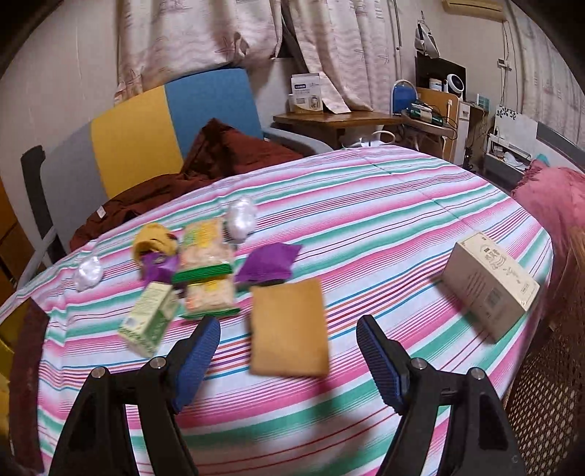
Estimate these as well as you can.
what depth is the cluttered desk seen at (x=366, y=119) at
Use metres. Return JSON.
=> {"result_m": 0.836}
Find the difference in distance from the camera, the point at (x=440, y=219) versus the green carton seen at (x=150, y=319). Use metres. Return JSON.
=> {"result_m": 0.103}
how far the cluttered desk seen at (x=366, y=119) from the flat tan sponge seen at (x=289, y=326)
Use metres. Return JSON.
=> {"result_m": 1.019}
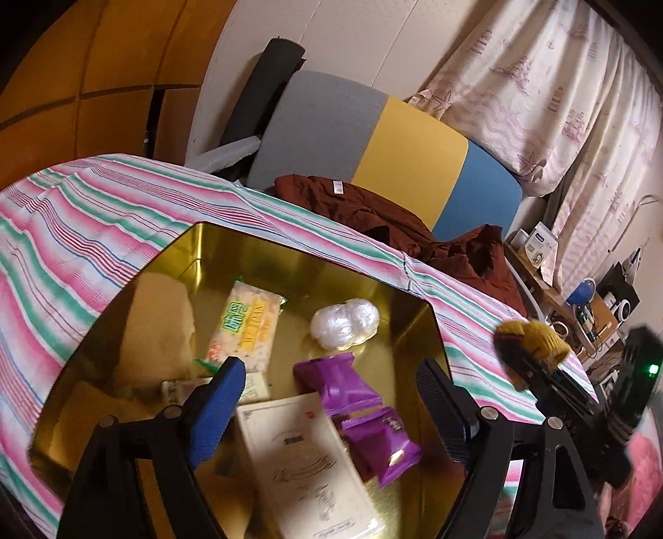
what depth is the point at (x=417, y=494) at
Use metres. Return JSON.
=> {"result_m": 0.154}
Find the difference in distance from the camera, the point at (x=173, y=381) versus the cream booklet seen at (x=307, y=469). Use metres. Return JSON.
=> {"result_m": 0.024}
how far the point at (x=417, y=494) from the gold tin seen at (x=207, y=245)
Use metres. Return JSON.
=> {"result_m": 0.317}
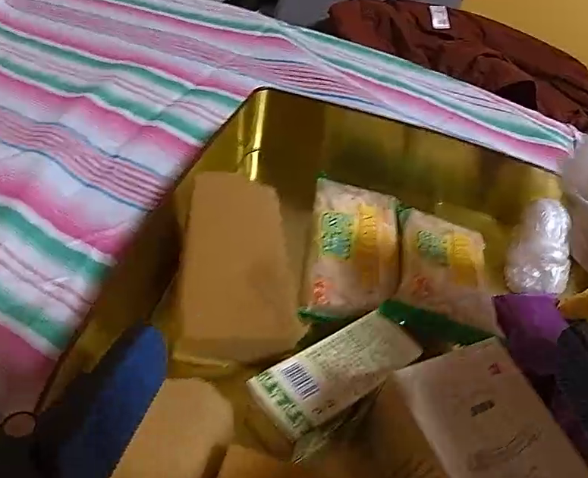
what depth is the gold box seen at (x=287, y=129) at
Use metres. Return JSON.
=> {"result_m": 0.299}
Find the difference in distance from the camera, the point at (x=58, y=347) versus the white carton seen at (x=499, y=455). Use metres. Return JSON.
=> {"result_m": 0.063}
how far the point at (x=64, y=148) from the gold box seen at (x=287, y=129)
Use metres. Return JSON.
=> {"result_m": 0.153}
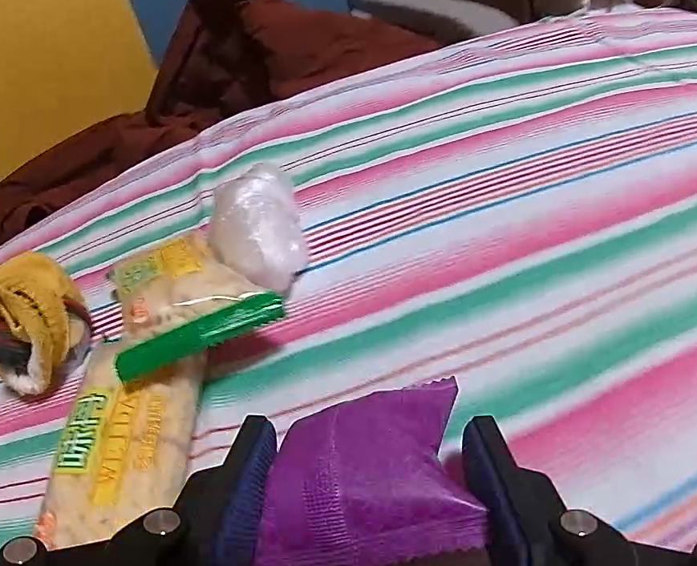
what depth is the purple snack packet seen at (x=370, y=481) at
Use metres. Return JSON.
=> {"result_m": 0.094}
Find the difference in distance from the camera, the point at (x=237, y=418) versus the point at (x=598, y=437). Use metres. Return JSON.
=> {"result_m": 0.043}
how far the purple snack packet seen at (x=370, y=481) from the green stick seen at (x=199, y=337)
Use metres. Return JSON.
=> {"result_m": 0.087}
